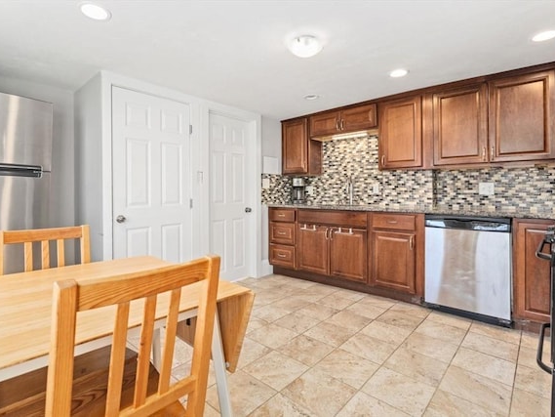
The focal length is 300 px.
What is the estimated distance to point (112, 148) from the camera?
2615mm

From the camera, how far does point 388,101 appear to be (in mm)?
3340

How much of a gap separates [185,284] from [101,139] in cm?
233

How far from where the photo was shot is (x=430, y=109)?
10.1 ft

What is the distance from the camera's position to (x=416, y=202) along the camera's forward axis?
11.4 feet

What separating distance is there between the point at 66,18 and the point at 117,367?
206 centimetres

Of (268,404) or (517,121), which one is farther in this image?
(517,121)

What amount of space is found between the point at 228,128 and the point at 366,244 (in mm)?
2110

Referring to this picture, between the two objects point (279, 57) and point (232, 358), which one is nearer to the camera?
point (232, 358)

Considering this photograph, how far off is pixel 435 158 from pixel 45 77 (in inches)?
148

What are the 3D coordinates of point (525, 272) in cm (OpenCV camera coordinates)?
(193, 50, 243)

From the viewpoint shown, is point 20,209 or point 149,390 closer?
point 149,390

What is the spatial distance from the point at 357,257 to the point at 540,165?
1.82 metres

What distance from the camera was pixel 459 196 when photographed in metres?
3.26

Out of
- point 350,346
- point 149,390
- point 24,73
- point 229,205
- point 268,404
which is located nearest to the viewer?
point 149,390

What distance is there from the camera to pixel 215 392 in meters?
1.70

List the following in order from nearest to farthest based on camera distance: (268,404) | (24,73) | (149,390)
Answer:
(149,390), (268,404), (24,73)

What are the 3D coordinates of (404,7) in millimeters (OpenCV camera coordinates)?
(716, -1137, 1746)

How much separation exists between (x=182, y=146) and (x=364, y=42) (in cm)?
196

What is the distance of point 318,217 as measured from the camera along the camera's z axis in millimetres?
3660

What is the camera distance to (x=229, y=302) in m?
1.19

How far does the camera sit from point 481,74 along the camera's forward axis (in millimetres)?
2737

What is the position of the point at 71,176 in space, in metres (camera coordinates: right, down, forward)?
(-2.12, -0.33, 3.08)
